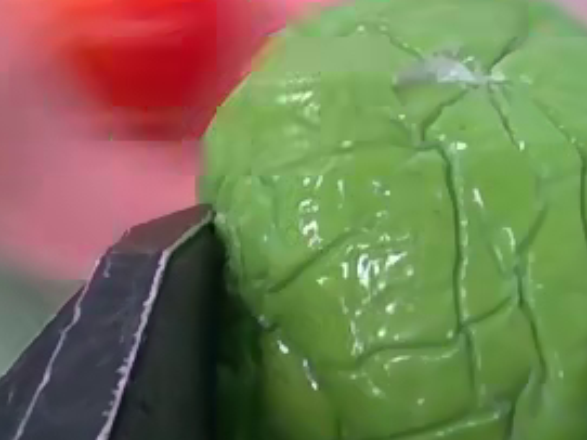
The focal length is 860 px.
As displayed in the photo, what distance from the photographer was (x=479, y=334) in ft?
0.248

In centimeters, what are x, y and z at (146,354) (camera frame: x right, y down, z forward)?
(-1.1, 1.0, 7.0)

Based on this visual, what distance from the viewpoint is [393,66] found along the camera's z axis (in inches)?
3.49

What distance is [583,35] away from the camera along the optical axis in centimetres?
9.3

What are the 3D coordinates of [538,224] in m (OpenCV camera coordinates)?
(0.022, 0.000, 0.077)

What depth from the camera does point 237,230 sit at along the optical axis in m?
0.088

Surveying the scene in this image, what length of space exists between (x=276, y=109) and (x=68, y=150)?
0.171 meters

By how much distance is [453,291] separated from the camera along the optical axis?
7.7cm

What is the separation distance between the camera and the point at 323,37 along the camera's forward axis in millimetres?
96

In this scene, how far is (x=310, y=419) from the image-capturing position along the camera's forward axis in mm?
81

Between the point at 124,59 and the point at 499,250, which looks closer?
the point at 499,250

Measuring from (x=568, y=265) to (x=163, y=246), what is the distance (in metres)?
0.037

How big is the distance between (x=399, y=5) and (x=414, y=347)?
0.042 metres

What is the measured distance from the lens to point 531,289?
0.250ft

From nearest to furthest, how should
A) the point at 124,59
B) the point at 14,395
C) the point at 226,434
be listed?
the point at 14,395 < the point at 226,434 < the point at 124,59

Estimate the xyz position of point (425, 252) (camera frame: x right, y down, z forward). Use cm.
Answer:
(1.2, 0.3, 7.8)

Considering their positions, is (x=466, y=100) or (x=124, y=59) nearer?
(x=466, y=100)

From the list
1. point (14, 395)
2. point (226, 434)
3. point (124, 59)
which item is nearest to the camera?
point (14, 395)

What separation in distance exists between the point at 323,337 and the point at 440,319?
11mm

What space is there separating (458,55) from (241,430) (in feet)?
0.144

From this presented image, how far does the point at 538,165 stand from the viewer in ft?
0.260

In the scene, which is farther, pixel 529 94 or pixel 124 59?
pixel 124 59
